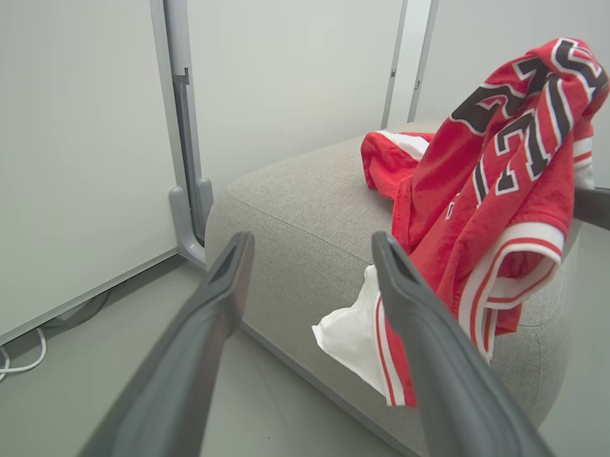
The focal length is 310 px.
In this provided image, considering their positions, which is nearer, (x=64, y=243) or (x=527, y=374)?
(x=527, y=374)

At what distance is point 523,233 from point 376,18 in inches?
50.39

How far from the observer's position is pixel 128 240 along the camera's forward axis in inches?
27.85

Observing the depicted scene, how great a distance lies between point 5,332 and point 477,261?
2.553ft

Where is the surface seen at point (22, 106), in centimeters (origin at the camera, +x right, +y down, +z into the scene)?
(-43.9, -19.0, 48.0)

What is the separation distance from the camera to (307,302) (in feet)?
1.39

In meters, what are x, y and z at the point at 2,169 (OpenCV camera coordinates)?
(-0.476, -0.092, 0.489)

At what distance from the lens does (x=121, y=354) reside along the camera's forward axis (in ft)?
2.09

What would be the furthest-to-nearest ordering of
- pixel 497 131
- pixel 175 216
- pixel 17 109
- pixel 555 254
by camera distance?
pixel 175 216 → pixel 17 109 → pixel 497 131 → pixel 555 254

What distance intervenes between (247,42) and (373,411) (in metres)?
0.82

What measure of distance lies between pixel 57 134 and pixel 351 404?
0.64 metres

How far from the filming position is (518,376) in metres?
0.29

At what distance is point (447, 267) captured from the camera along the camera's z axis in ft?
0.62

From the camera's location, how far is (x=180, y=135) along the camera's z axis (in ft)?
2.40

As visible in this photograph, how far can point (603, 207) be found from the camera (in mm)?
164

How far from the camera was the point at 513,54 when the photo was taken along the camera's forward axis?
42.00 inches

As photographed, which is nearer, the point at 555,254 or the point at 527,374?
the point at 555,254

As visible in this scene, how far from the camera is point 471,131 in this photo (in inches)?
8.16

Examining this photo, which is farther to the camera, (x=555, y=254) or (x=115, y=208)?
(x=115, y=208)

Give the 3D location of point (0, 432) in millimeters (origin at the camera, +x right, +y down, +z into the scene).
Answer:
(-491, 331, 500)

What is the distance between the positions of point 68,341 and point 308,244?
0.59 meters

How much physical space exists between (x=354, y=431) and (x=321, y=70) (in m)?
1.00

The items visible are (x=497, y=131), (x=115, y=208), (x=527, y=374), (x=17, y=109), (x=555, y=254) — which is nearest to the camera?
(x=555, y=254)
